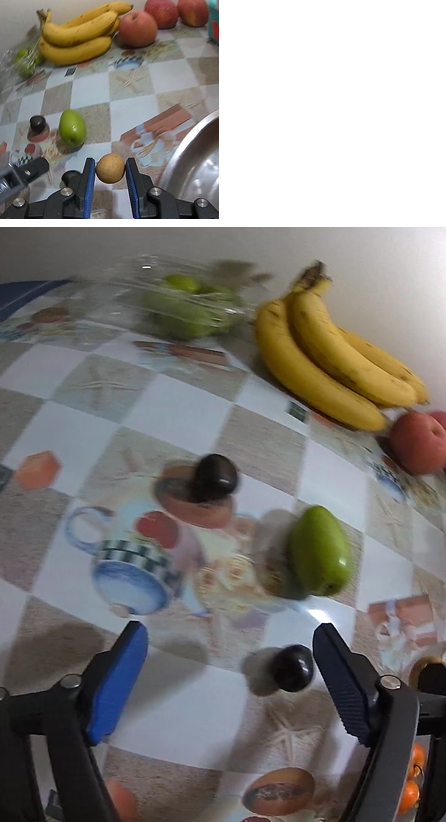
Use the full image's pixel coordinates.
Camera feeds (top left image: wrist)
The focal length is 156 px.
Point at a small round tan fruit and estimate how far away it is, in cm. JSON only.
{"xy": [109, 168], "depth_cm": 12.1}
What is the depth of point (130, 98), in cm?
21.9
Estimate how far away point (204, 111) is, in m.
0.174
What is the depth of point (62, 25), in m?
0.279
